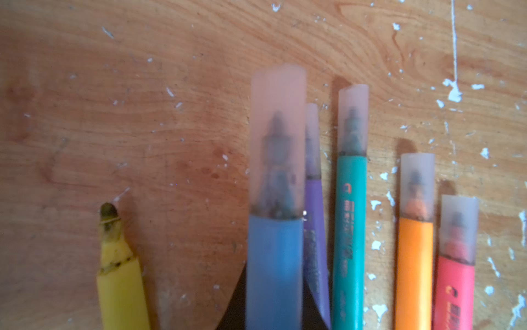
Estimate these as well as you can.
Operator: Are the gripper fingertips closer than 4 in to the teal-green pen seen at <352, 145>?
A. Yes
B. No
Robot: A. Yes
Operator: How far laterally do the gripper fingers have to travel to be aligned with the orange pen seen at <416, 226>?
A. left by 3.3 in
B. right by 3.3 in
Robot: B. right by 3.3 in
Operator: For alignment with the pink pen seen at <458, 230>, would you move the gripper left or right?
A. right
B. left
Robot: A. right
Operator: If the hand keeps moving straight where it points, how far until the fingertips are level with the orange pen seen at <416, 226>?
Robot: 0.6 in
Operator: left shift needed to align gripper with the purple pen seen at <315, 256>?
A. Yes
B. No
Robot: B. No
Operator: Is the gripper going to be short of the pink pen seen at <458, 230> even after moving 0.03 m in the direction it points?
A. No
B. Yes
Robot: A. No
